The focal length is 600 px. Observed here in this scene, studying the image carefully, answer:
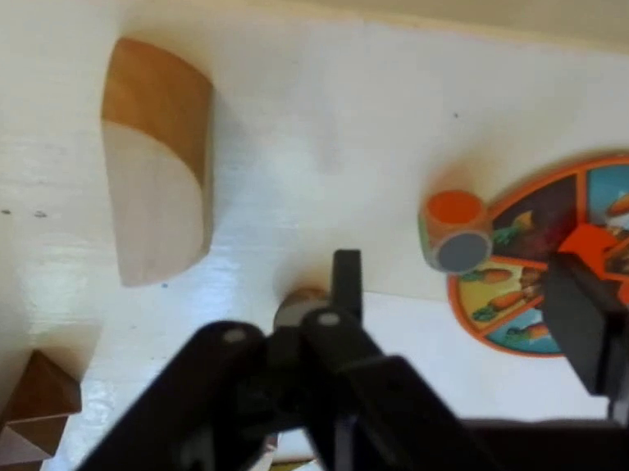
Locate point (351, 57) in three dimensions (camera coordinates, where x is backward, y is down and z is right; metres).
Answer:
(-0.157, -0.047, 0.010)

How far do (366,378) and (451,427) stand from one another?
1.7 cm

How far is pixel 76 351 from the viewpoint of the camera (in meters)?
0.226

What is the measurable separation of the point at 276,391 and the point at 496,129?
4.09 inches

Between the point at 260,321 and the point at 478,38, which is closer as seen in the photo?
the point at 478,38

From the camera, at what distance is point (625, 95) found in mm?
170

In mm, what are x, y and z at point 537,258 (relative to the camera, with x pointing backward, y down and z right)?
(-202, 8, 76)

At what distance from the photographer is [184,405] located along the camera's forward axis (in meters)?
0.098

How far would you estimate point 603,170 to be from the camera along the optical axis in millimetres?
183

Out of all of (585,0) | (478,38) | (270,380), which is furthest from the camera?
(585,0)

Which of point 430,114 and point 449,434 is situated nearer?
point 449,434

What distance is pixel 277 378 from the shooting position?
11.6 cm

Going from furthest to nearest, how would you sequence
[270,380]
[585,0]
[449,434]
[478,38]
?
[585,0]
[478,38]
[270,380]
[449,434]

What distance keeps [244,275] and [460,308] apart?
0.257ft

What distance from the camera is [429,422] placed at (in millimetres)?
87

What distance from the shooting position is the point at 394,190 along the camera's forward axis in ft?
0.610

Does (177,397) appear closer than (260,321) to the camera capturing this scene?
Yes

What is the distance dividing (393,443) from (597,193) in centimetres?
13.8

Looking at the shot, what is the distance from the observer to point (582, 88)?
6.59 inches

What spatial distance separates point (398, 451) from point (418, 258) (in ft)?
0.419

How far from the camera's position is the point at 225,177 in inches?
7.07

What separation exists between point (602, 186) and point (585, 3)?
0.059m

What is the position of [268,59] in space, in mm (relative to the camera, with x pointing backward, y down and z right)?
(-157, -46, -12)
